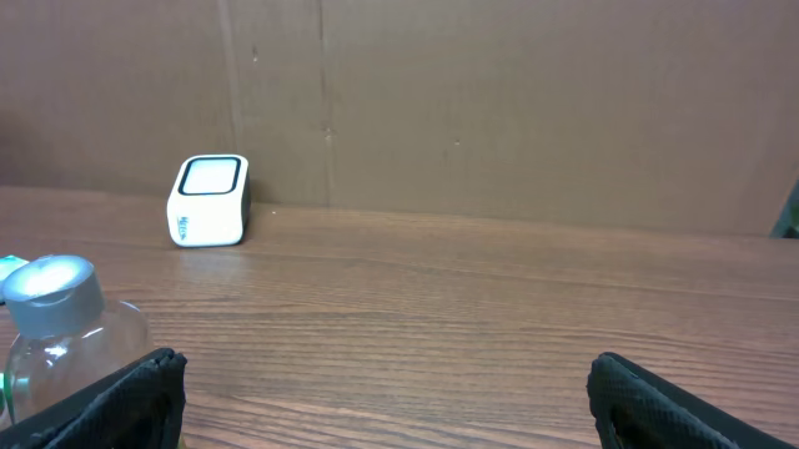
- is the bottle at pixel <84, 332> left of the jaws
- yes
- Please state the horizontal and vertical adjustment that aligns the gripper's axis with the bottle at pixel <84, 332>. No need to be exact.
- left: 14 cm, down: 5 cm
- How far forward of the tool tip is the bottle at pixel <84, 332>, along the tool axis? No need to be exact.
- about 7 cm
